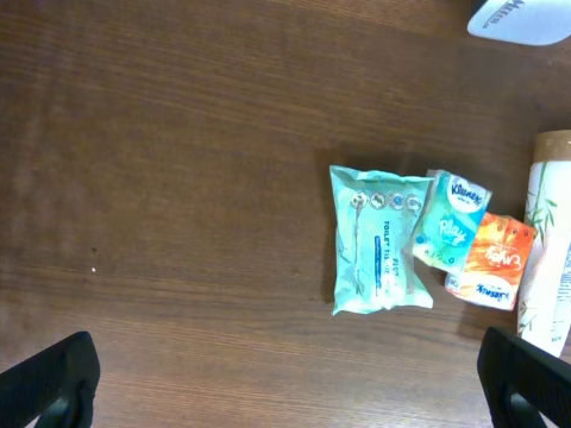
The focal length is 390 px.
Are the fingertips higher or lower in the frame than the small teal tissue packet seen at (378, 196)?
lower
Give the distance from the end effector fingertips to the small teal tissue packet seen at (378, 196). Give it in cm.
22.6
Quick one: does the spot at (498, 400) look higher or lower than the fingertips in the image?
lower
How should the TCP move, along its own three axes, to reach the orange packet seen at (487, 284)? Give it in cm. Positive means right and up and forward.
[16.6, -12.4, 19.6]
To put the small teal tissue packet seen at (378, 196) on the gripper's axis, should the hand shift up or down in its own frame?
down
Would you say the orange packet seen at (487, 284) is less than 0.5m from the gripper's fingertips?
yes
